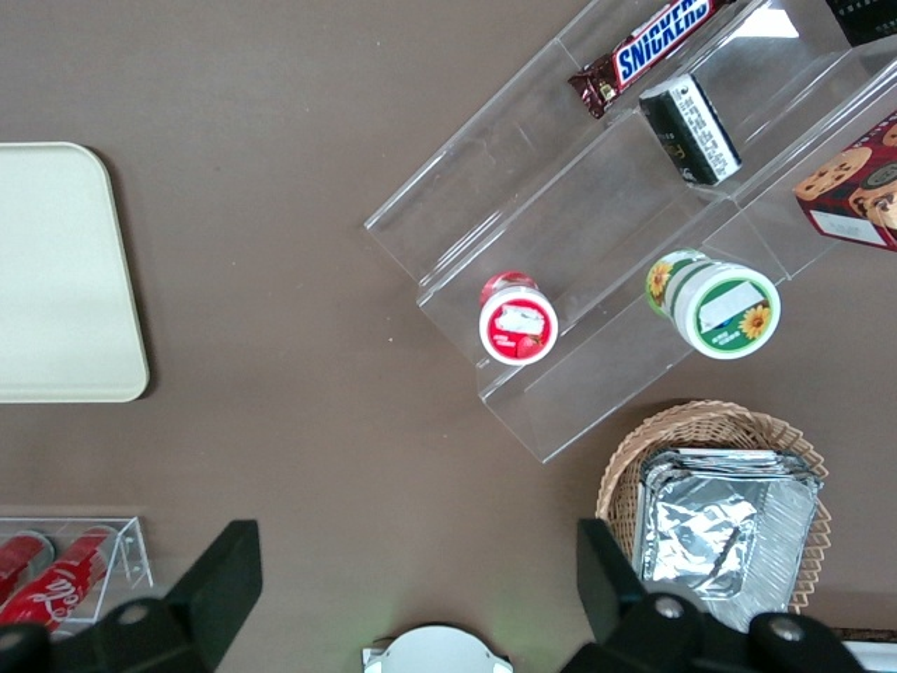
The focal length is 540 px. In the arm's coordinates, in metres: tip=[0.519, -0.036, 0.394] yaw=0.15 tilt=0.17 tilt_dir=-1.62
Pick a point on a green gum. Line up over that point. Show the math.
Green gum: pixel (719, 304)
Where the gripper would land: (459, 280)
Offset right in the image ≈ 0.155 m
Offset up in the image ≈ 0.022 m, ignoring height (the point only appears below the landing spot because of the viewpoint)
Image right, in the arm's axes = (cos(yaw), sin(yaw)) = (cos(0.15), sin(0.15)) = (0.989, 0.149)
Image up, in the arm's axes = (-sin(yaw), cos(yaw)) = (-0.149, 0.989)
Move = offset right * image right + offset up * image up = 0.155 * (0.989, 0.149) + 0.022 * (-0.149, 0.989) = (0.150, 0.045) m
New position = tip + move = (0.519, -0.036) + (0.150, 0.045) = (0.669, 0.009) m
Distance to move = sqrt(0.150^2 + 0.045^2) = 0.157 m
Lined up before moving (within 0.02 m)? 0.157 >= 0.02, so no
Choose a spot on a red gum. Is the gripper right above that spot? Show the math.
Red gum: pixel (516, 320)
Where the gripper would land: (459, 280)
Offset right in the image ≈ 0.043 m
Offset up in the image ≈ -0.002 m
Image right, in the arm's axes = (cos(yaw), sin(yaw)) = (cos(0.15), sin(0.15)) = (0.989, 0.149)
Image up, in the arm's axes = (-sin(yaw), cos(yaw)) = (-0.149, 0.989)
Move = offset right * image right + offset up * image up = 0.043 * (0.989, 0.149) + (-0.002) * (-0.149, 0.989) = (0.043, 0.004) m
New position = tip + move = (0.519, -0.036) + (0.043, 0.004) = (0.562, -0.032) m
Distance to move = sqrt(0.043^2 + 0.004^2) = 0.043 m
Lined up (within 0.02 m)? 0.043 >= 0.02, so no
